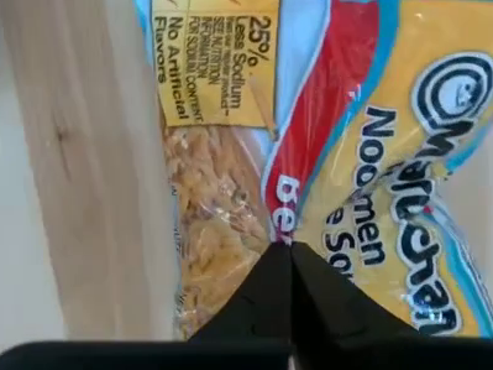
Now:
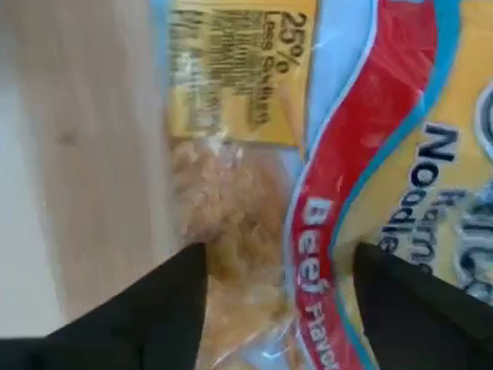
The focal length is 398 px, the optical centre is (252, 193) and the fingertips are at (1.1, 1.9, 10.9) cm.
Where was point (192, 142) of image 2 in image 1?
[182, 130]
